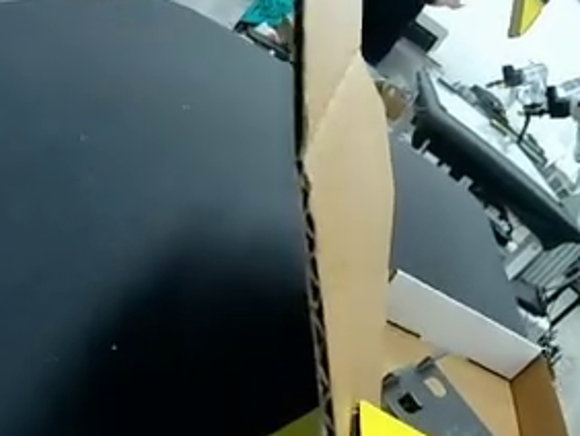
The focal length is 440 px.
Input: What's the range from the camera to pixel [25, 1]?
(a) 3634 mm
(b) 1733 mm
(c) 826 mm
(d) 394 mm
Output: d
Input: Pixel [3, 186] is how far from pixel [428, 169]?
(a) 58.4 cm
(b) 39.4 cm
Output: a
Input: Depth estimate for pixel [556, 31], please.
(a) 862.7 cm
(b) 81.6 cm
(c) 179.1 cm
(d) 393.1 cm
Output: d
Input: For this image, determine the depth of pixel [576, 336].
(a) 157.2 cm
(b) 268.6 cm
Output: b
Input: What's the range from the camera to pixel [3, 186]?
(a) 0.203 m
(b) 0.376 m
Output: a
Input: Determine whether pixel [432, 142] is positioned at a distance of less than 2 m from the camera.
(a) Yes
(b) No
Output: a
